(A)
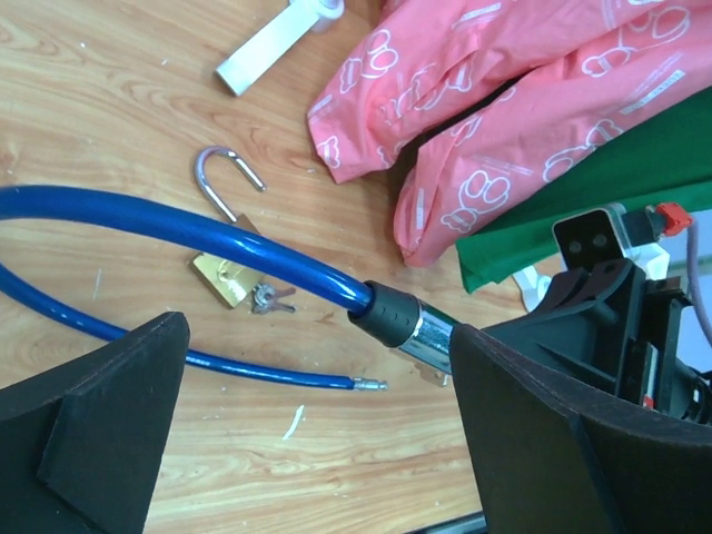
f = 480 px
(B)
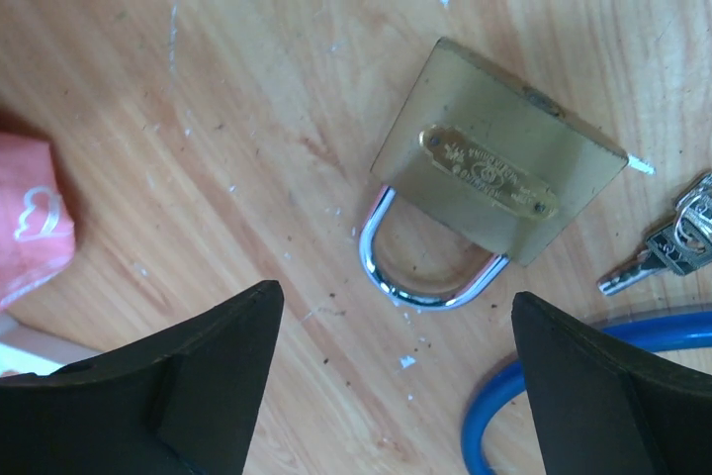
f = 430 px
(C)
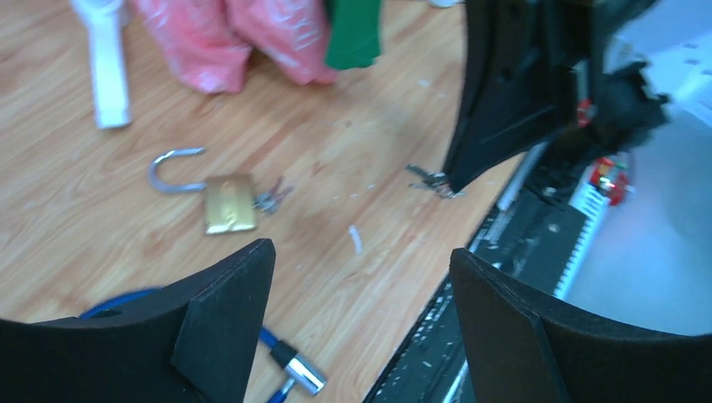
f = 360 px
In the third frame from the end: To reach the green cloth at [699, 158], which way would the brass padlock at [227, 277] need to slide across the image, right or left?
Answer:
Right.
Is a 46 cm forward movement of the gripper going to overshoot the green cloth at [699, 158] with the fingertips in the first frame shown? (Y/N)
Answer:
Y.
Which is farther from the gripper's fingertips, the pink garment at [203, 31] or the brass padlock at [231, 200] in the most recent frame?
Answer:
The pink garment.
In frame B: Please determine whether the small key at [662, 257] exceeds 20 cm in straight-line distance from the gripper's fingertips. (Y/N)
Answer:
N.
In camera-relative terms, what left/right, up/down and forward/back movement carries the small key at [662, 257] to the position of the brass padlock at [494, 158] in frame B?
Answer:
Left by 6.1 cm; up by 3.1 cm; back by 1.2 cm.
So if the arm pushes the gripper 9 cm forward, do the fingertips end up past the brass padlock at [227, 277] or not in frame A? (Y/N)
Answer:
N.
